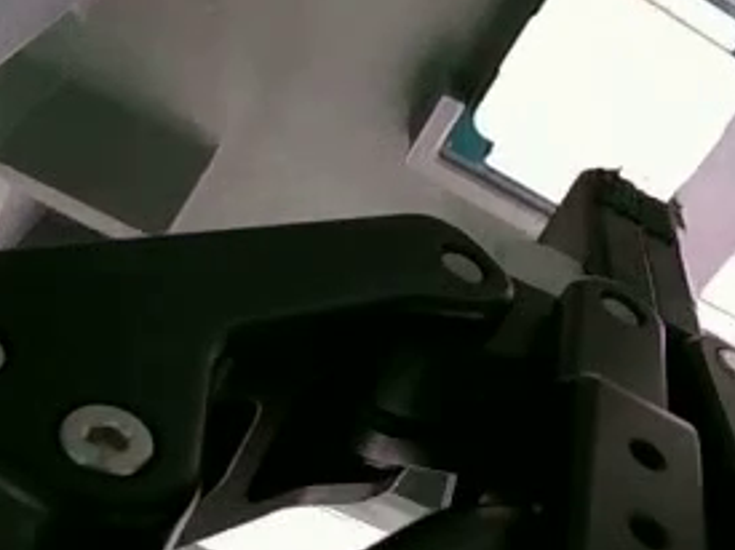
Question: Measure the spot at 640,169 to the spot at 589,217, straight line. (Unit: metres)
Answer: 0.051

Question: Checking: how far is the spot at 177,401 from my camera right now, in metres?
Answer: 0.083

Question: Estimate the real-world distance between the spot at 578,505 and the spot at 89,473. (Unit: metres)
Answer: 0.037

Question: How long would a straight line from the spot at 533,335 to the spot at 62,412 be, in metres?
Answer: 0.058

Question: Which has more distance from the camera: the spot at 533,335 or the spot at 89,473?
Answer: spot at 533,335

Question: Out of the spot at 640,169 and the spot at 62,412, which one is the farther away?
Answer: spot at 640,169

